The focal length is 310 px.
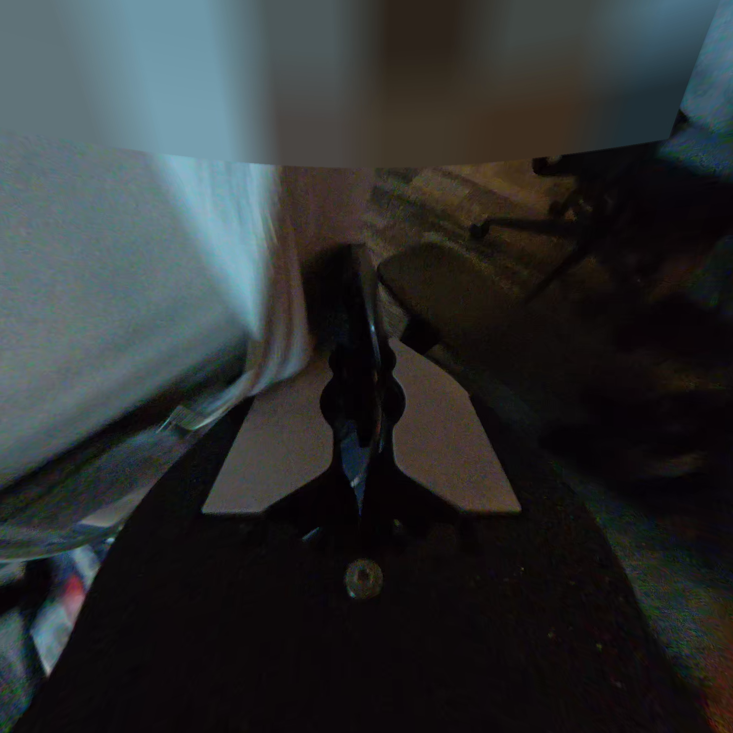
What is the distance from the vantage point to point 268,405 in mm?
90

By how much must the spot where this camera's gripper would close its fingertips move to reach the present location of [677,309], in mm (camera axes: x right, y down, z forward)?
(653, -109, 502)

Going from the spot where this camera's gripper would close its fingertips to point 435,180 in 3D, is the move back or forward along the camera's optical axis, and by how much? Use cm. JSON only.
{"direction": "forward", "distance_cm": 121.0}

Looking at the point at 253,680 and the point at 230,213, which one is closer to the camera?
the point at 253,680

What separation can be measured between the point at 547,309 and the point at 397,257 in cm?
82.4

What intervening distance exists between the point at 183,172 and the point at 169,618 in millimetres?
78

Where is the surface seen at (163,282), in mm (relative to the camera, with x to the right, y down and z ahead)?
(-47, -19, 72)

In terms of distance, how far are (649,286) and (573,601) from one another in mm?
1222

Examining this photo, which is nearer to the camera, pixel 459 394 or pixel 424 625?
pixel 424 625

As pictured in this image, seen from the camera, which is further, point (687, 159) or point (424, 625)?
point (687, 159)

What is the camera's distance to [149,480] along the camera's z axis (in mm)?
100

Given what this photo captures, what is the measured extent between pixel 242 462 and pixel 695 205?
0.953 metres

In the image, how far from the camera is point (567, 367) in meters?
0.254

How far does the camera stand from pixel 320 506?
7.1cm

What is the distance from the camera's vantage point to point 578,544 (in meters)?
0.058

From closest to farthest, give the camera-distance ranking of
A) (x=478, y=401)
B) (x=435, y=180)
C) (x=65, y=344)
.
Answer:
(x=65, y=344) < (x=478, y=401) < (x=435, y=180)

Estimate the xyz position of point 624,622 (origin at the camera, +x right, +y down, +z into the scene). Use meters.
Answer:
(0.040, 0.040, 0.048)

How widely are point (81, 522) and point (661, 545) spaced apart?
30.2cm

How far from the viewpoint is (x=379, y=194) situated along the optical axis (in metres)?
1.340

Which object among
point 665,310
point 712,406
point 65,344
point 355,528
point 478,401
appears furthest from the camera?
point 665,310

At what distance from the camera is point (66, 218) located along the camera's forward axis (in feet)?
0.186

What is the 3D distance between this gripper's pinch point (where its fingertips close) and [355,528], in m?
0.096

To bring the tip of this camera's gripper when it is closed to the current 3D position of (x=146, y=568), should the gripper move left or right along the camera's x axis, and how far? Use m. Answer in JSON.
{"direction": "left", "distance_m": 0.037}

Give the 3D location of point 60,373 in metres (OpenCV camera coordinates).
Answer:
(-0.066, 0.002, 0.066)

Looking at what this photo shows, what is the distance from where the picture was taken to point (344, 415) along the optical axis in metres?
0.129

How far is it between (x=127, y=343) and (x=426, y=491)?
76 mm

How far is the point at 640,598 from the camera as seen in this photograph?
19.3 cm
